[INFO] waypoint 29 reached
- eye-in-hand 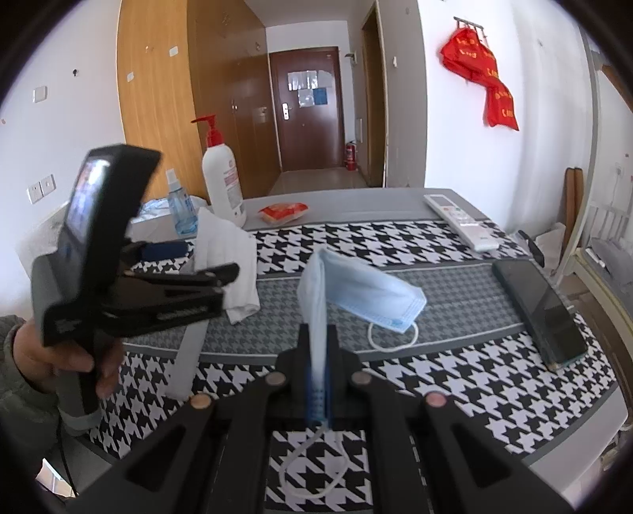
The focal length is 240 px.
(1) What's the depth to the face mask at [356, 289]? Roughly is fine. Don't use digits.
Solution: one hundred forty-four millimetres
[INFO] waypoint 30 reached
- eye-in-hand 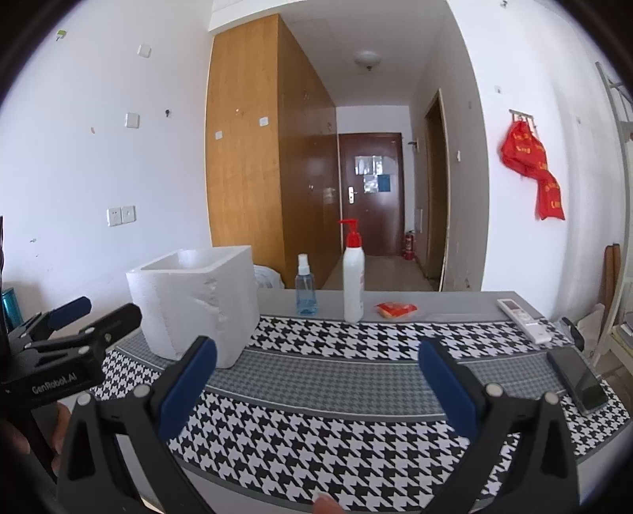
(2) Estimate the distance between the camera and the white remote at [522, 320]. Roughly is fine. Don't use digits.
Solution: three hundred fifty-two millimetres
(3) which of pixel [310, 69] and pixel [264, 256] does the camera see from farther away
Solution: pixel [310, 69]
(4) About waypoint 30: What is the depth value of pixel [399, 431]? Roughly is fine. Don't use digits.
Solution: two hundred sixteen millimetres
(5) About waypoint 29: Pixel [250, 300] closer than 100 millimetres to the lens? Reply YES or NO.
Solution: NO
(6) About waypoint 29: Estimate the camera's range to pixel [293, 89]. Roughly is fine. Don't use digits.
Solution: two thousand eight hundred seventy-six millimetres
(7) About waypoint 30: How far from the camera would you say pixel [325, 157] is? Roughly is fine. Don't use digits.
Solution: two thousand seven hundred seventeen millimetres
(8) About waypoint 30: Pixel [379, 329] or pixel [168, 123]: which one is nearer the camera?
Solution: pixel [379, 329]
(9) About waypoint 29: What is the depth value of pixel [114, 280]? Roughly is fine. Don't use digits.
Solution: ninety-five millimetres
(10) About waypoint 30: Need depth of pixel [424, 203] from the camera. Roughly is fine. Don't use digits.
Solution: two thousand eight hundred seventeen millimetres
